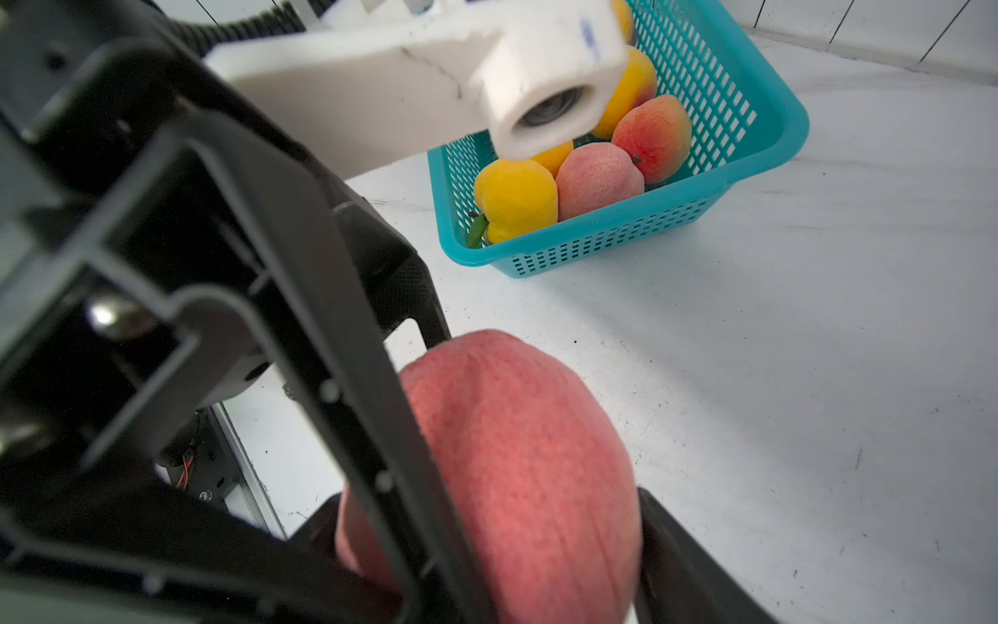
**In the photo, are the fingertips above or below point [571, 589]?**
In the photo, the fingertips are above point [571, 589].

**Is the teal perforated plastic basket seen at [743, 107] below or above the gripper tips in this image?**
In the image, the teal perforated plastic basket seen at [743, 107] is above the gripper tips.

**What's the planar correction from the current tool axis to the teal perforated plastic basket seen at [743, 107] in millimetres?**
Move 192 millimetres right and 99 millimetres up to align with the teal perforated plastic basket.

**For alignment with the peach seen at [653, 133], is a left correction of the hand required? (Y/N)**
N

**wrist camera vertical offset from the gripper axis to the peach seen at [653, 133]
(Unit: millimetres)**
Shift 82 millimetres up to line up.

